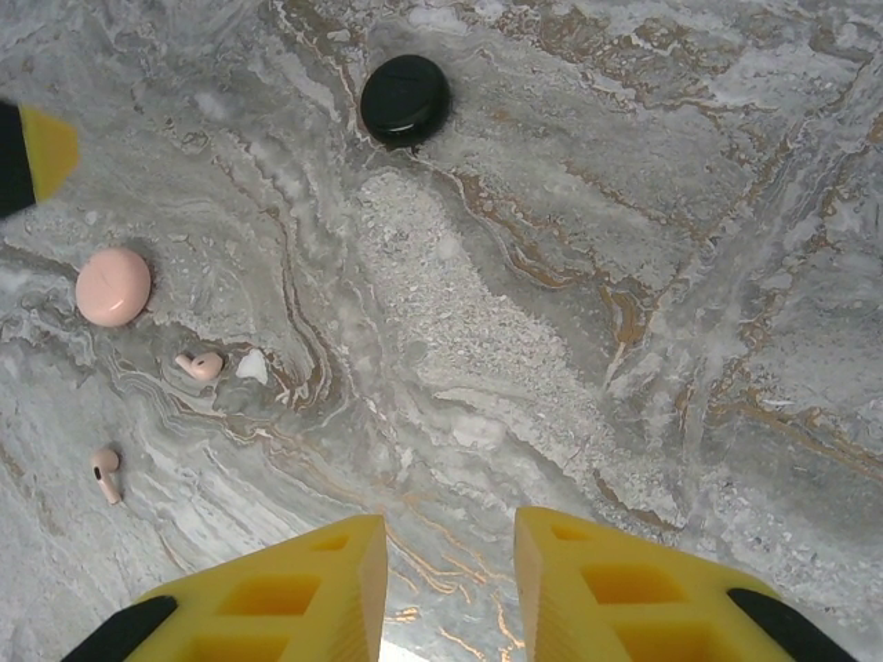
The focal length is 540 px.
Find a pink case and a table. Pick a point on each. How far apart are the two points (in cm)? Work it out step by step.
Pink case: pixel (112, 284), depth ≈ 32.0 cm
Table: pixel (622, 276), depth ≈ 24.3 cm
Gap in the image plane ≈ 27.9 cm
Depth gap = 32.0 - 24.3 = 7.7 cm
Distance = sqrt(gap in the image plane^2 + depth gap^2) = sqrt(27.9^2 + 7.7^2) = 28.9 cm
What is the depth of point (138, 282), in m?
0.32
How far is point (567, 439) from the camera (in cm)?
23.8
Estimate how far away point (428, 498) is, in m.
0.25
